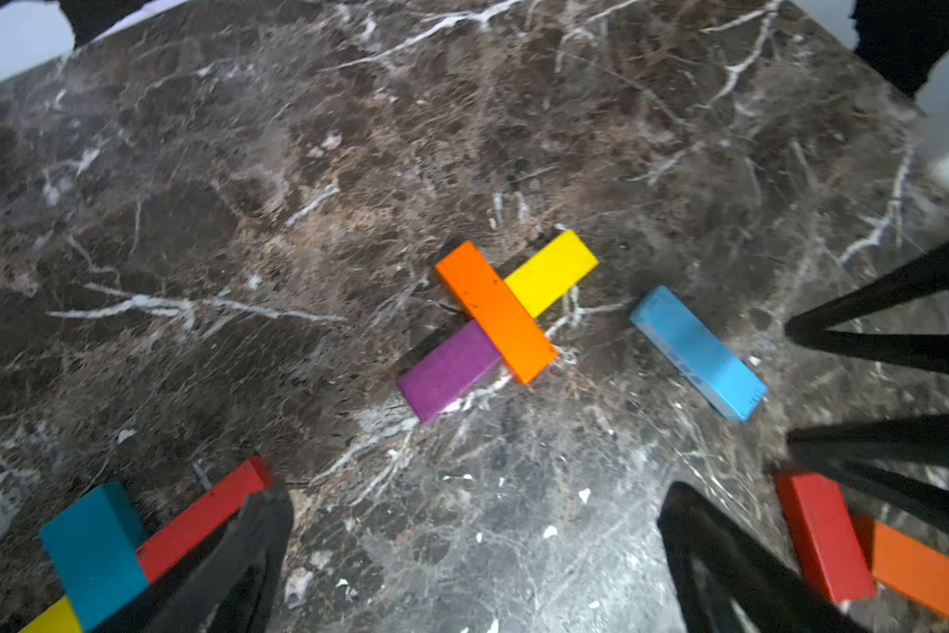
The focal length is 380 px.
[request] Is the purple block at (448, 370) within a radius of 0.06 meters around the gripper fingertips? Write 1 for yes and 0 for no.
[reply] 0
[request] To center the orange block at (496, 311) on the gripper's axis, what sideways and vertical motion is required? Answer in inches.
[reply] The alignment correction needed for the orange block at (496, 311) in the end effector's frame is 0.7 inches to the right and 1.3 inches down.
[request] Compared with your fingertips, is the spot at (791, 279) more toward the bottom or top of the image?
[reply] The spot at (791, 279) is closer to the top edge than the fingertips.
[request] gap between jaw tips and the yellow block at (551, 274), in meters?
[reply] Something like 0.172 meters.
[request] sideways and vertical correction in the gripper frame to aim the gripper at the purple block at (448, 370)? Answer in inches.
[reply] It's 0.5 inches to the left and 2.2 inches down in the gripper's frame.
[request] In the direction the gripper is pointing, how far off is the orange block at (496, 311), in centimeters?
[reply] 14.2 centimeters along the approach axis.
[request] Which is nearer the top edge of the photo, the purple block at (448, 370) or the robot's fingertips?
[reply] The purple block at (448, 370) is closer to the top edge than the robot's fingertips.
